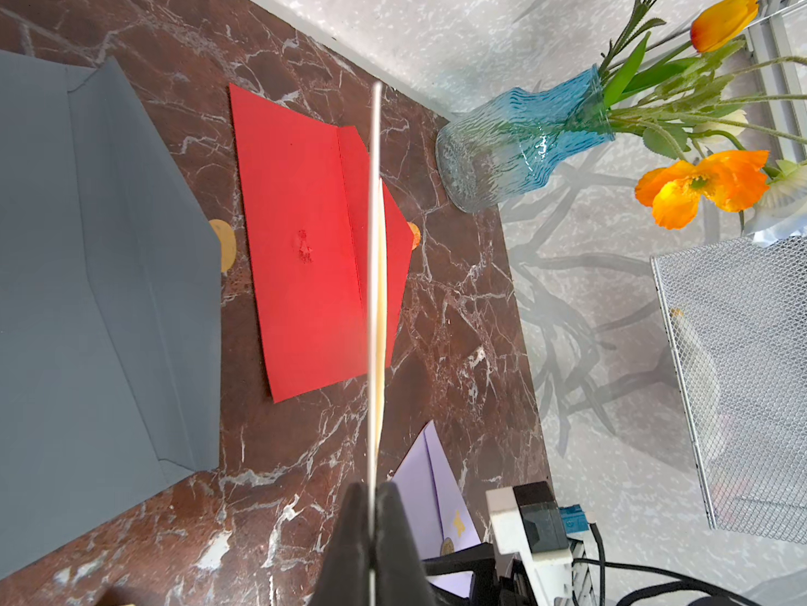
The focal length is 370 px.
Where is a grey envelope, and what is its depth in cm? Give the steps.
Position in the image: (35, 244)
Edges: (36, 59), (36, 559)
Size in pixels = 559 - 59 = 500 px
Actual size ≈ 22.3 cm
Distance = focal length · actual size / size in pixels = 370 · 22.3 / 500 = 16.5 cm
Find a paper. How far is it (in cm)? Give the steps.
Position in the image: (300, 157)
Edges: (297, 113), (330, 384)
Size in pixels = √((330 - 297)² + (384 - 113)²) = 273 px
Actual size ≈ 22.0 cm
Distance = focal length · actual size / size in pixels = 370 · 22.0 / 273 = 29.8 cm
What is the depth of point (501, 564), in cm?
31.7
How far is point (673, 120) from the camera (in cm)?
37.3
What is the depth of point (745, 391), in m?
0.53
